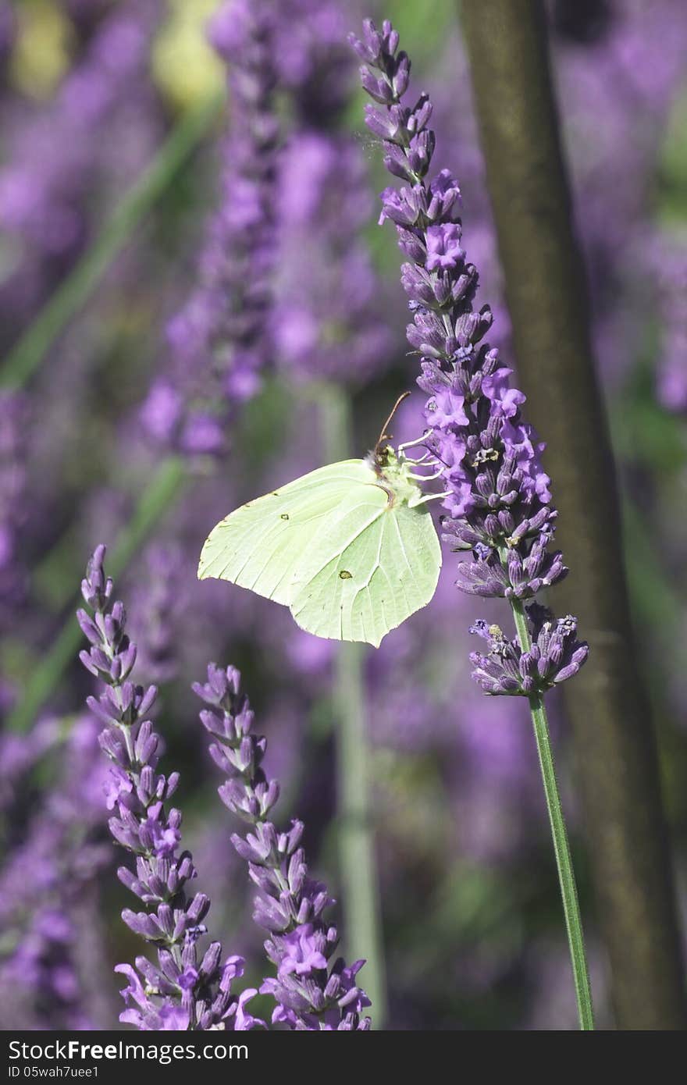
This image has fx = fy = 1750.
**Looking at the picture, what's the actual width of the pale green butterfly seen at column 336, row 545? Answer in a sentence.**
Measured across, the pale green butterfly seen at column 336, row 545 comes to 3.8 centimeters.

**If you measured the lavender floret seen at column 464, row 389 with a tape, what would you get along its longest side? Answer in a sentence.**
The span of the lavender floret seen at column 464, row 389 along its longest direction is 8.1 centimeters.

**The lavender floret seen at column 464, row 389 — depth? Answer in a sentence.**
In camera coordinates, the lavender floret seen at column 464, row 389 has a depth of 20.8 centimeters.

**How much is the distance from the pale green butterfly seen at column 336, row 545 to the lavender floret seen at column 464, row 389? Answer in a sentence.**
The direct distance between the pale green butterfly seen at column 336, row 545 and the lavender floret seen at column 464, row 389 works out to 7.8 centimeters.

